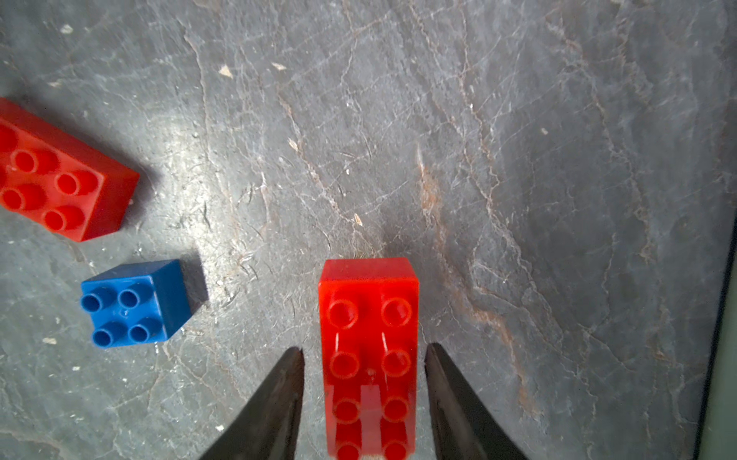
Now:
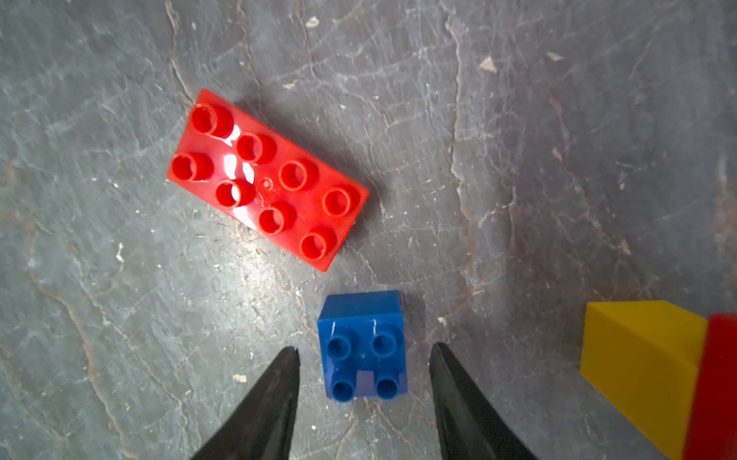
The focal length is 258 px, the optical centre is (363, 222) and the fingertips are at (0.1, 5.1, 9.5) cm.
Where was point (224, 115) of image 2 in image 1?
out of view
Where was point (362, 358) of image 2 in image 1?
[114, 310]
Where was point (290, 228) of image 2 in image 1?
[41, 205]
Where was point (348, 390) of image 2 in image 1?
[106, 337]
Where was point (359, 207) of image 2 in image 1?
[100, 188]
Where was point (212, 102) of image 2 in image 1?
out of view
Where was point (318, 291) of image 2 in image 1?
[109, 261]
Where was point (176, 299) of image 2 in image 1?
out of view
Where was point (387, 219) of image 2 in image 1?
[160, 199]
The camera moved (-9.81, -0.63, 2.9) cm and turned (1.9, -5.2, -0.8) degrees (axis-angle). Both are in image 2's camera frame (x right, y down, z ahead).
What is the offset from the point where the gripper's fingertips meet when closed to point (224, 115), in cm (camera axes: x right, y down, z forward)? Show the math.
In image 1: out of view, so can't triangulate
Depth ≈ 8.3 cm
Right of the camera ≈ -4.5 cm
Down from the camera ≈ -3.2 cm
From the fingertips = (right, down, depth) − fingertips = (-4.5, -3.2, 8.3) − (0.1, 5.1, 9.5) = (-4.6, -8.3, -1.2) cm
Between the fingers? no
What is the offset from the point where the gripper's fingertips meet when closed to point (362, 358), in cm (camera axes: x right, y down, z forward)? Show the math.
In image 1: (114, 310)
Lens distortion: small
With the camera's turn undone = (114, 310) rotated by (-1.9, 5.2, 0.8) degrees = (152, 309)
Shift in x = 152 − 362 = -210 px
Pixels from centre = 152 − 363 = -211 px
Depth = (focal length × move right − pixels from centre × move ahead) ÷ shift = (258 × (-9.81) − (-211) × 2.9) ÷ (-210) = (-2530.98 − (-611.9)) ÷ (-210) = -1919.08 ÷ (-210) = 9.1 cm
Right of the camera ≈ 0.0 cm
Down from the camera ≈ 4.5 cm
From the fingertips = (right, down, depth) − fingertips = (0.0, 4.5, 9.1) − (0.1, 5.1, 9.5) = (-0.1, -0.6, -0.4) cm
Between the fingers? yes
